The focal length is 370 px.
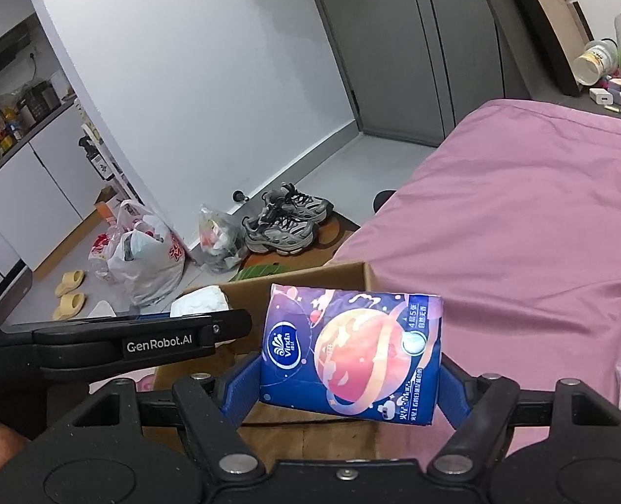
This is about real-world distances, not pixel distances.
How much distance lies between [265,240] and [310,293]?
1.03 meters

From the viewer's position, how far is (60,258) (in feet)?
6.40

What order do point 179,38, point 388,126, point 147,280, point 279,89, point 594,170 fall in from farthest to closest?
point 388,126 → point 279,89 → point 147,280 → point 179,38 → point 594,170

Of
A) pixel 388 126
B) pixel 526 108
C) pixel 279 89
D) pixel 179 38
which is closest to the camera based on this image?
pixel 526 108

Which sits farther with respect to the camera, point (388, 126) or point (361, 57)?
point (388, 126)

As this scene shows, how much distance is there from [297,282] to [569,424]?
0.20 meters

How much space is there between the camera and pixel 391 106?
4.565 ft

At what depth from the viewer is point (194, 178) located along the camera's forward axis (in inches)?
47.77

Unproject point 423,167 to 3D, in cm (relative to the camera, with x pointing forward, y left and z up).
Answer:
(45.2, -14.5, 11.1)

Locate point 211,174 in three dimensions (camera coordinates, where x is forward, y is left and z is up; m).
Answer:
(1.250, 0.350, 0.273)

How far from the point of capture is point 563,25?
1.842 feet

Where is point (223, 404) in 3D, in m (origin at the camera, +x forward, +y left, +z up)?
(0.097, 0.026, -0.043)

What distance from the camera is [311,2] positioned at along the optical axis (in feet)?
4.01

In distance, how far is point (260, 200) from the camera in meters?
1.32

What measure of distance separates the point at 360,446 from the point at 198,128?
1.15 meters

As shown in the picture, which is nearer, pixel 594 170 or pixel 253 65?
pixel 594 170

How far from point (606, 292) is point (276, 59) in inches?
51.87

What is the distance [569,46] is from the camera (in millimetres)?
553

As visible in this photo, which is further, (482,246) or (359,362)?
(482,246)

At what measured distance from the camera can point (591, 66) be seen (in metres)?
0.49

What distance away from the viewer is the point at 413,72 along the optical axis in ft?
3.90

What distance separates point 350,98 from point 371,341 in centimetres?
157.6

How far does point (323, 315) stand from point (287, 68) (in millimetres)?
1367
